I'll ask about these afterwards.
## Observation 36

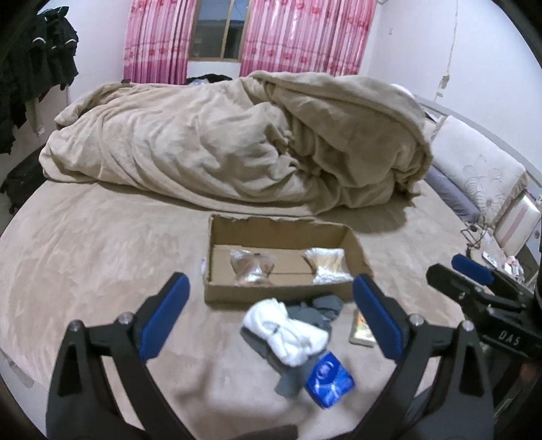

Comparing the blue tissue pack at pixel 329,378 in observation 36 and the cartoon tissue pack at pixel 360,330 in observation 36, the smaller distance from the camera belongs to the blue tissue pack.
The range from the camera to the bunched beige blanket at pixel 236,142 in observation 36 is 37.5 cm.
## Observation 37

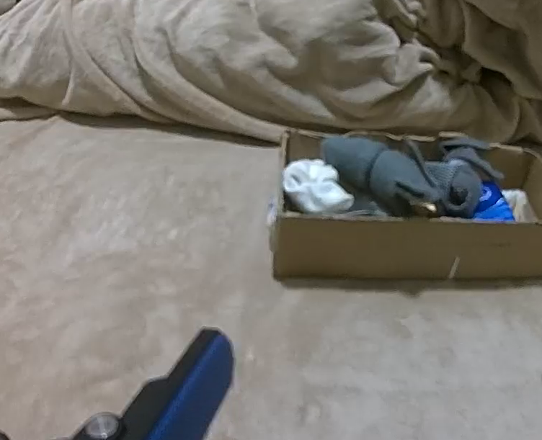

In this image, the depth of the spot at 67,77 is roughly 55.6 cm.
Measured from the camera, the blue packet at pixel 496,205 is 33.3 cm away.
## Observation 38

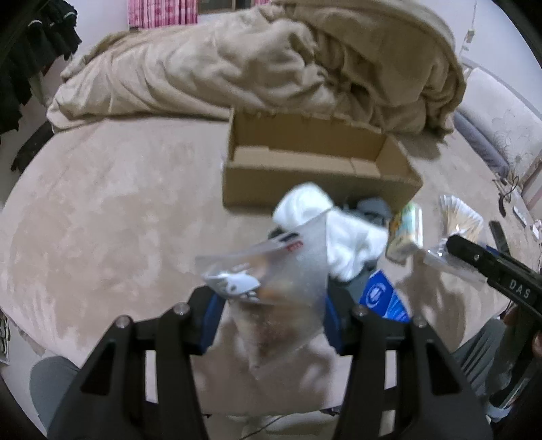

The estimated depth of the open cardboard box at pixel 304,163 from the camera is 30.3 cm.
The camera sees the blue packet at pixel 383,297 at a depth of 17.9 cm.
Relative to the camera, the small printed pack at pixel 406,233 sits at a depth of 19.9 cm.
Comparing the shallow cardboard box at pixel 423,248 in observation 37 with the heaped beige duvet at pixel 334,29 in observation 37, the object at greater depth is the heaped beige duvet.
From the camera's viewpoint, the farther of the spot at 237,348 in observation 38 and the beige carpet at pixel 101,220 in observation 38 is the beige carpet at pixel 101,220 in observation 38.
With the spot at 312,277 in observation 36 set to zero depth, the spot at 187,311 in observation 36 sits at -9.4 cm.
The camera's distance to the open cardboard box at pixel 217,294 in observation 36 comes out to 25.4 cm.
